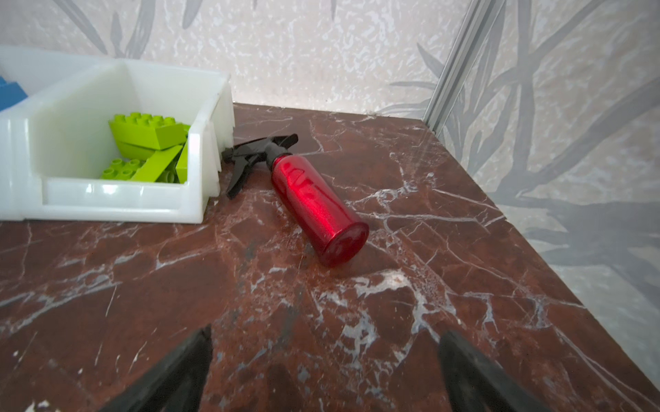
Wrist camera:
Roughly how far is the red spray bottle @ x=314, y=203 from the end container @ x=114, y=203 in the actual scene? ~15.1 centimeters
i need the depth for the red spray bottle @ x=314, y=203 ~19.4 centimeters
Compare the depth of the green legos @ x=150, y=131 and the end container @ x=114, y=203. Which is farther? the green legos
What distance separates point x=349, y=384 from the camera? ~14.8 centimeters
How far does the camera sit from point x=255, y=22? ~37.8 centimeters
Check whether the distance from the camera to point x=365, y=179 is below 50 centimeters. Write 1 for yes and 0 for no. 1
